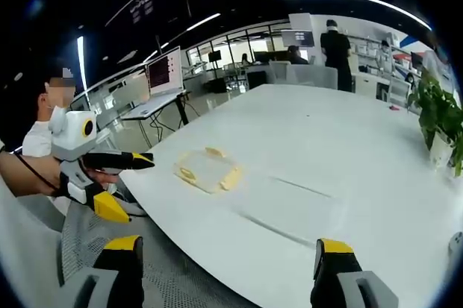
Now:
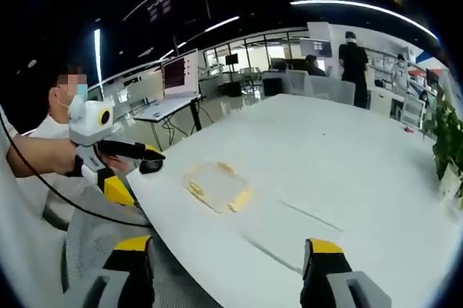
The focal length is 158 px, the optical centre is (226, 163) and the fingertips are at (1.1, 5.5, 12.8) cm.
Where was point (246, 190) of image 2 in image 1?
[236, 170]
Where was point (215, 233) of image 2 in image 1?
[208, 211]
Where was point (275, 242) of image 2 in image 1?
[268, 213]
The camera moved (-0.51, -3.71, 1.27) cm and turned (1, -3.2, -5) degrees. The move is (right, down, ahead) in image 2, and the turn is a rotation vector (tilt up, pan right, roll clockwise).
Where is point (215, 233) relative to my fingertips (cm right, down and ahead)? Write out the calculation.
Same point in image 1: (208, 211)
Lens distortion: too large to triangulate
Estimated depth ~ 28.0 cm
Right of the camera ~ -2.1 cm
Down from the camera ~ 13.3 cm
From the fingertips = (right, down, depth) - fingertips = (-2.1, 13.3, 28.0) - (1.1, 5.5, 12.8) = (-3.2, 7.8, 15.2) cm
Between the fingers? no
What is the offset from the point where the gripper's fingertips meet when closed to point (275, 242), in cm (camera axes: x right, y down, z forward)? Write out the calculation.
Same point in image 1: (268, 213)
Lens distortion: too large to triangulate
Estimated depth ~ 24.0 cm
Right of the camera ~ 8.4 cm
Down from the camera ~ 13.7 cm
From the fingertips = (right, down, depth) - fingertips = (8.4, 13.7, 24.0) - (1.1, 5.5, 12.8) = (7.3, 8.2, 11.2) cm
Between the fingers? no
